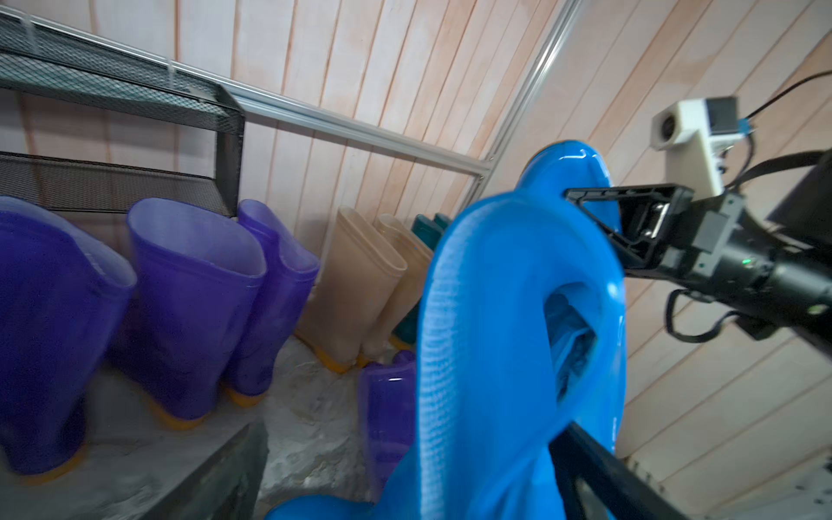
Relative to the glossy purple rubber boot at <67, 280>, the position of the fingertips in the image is lower.
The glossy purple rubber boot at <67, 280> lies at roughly 25 cm from the camera.
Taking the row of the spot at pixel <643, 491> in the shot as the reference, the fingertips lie above it.
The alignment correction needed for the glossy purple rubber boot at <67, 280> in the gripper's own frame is 29 cm to the left and 4 cm down.
